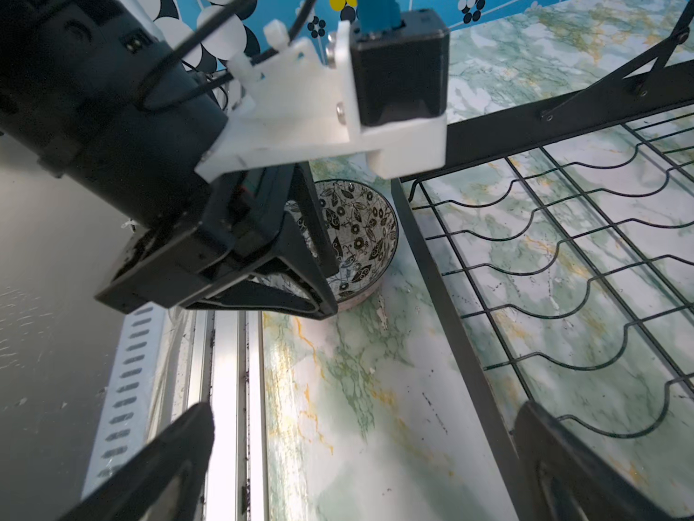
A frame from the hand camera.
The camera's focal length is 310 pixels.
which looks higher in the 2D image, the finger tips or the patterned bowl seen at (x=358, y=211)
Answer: The patterned bowl seen at (x=358, y=211) is higher in the 2D image.
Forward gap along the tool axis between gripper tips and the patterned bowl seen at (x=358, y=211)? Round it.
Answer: To be level with the patterned bowl seen at (x=358, y=211), the gripper must still advance 20 cm.
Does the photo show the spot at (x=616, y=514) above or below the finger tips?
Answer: The spot at (x=616, y=514) appears below the finger tips in the photo.
